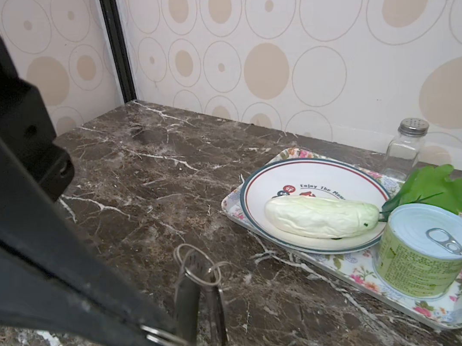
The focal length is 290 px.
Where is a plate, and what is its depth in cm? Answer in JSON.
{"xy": [310, 177], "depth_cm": 45.9}
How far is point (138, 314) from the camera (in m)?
0.081
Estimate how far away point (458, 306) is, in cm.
28.9
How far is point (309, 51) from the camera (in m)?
0.550
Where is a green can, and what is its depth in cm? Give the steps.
Pixel: (428, 243)
Edge pixels: (406, 294), (443, 209)
Apparent span = √((443 - 406)² + (294 - 209)²) = 93 px
Actual span ≈ 9.1 cm
Distance from the camera = focal length × actual span / apparent span = 290 × 9.1 / 93 = 28.4 cm
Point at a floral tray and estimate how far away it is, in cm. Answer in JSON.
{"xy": [445, 312], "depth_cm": 29.1}
